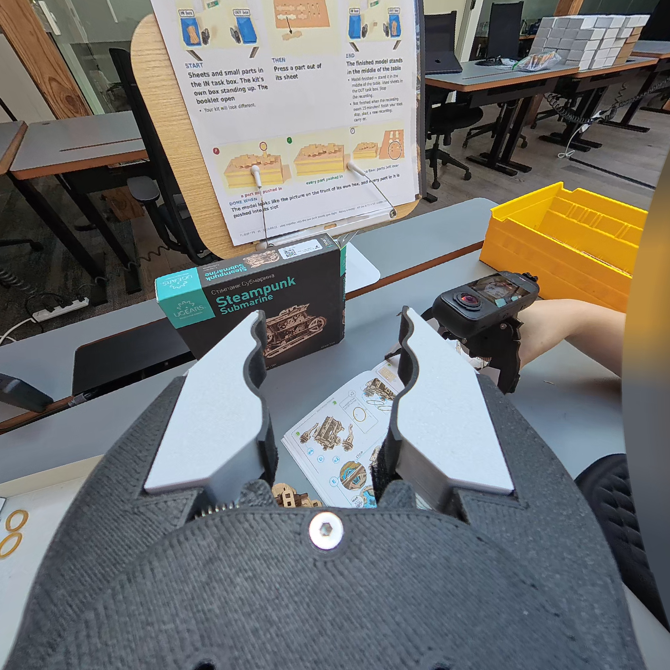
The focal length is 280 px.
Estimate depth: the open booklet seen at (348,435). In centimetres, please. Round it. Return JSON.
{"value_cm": 34}

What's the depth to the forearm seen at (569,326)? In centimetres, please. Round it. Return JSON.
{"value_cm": 31}

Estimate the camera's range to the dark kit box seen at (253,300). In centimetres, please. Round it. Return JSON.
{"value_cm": 31}

